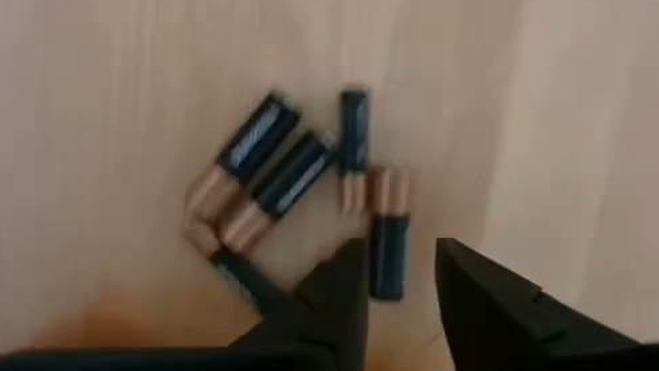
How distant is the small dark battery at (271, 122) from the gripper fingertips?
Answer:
From the fingertips, the distance to the small dark battery at (271, 122) comes to 64mm.
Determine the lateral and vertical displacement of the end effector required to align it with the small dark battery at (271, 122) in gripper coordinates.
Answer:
The in-plane displacement from the gripper axis to the small dark battery at (271, 122) amounts to 39mm left and 23mm up.
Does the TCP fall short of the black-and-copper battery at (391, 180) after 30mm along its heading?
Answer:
yes
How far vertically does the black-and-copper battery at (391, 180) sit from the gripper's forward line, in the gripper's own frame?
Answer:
In the gripper's frame, the black-and-copper battery at (391, 180)'s up/down displacement from the approach line is 1mm up.
